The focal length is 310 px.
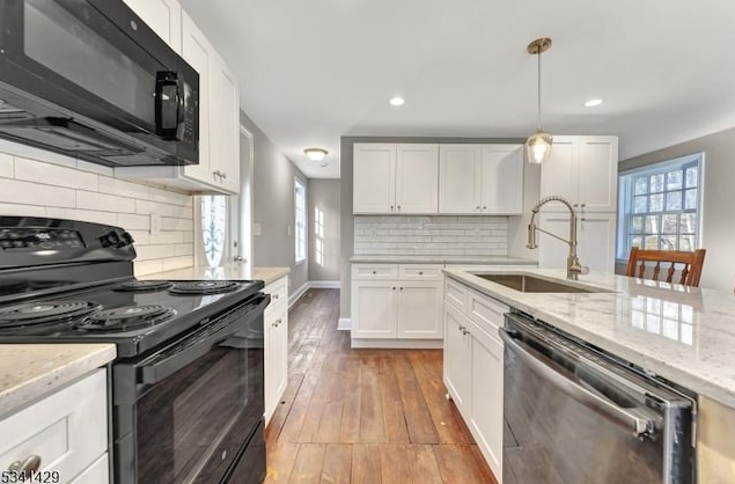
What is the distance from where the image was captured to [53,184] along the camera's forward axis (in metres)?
1.12

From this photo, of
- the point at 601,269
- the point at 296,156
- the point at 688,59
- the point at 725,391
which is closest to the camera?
the point at 725,391

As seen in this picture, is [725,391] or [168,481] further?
[168,481]

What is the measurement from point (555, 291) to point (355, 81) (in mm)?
2002

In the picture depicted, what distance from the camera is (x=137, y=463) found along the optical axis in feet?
2.09

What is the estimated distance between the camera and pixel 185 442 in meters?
0.83

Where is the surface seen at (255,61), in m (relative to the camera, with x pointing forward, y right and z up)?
(2.13, -0.77, 1.23)

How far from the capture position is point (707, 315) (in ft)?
2.89

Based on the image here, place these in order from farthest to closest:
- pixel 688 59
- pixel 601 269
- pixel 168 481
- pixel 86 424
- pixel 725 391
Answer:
pixel 601 269 > pixel 688 59 > pixel 168 481 > pixel 86 424 > pixel 725 391

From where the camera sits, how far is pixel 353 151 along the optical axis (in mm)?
3520

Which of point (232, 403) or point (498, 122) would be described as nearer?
point (232, 403)

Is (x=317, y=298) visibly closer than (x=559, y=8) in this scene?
No

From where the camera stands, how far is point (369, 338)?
316 centimetres

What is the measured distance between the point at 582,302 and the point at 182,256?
2.00 metres

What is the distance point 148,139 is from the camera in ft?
3.56

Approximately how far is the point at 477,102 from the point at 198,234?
2492mm

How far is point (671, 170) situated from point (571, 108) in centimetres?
264

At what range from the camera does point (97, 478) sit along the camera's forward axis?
1.90 feet

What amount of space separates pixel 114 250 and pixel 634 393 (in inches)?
68.4

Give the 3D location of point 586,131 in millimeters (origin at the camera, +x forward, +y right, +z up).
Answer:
(3514, 2466, 1247)

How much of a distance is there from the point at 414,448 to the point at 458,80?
2.48 meters

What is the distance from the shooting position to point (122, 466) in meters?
0.61

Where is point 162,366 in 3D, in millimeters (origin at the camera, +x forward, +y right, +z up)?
(660, -432, -262)
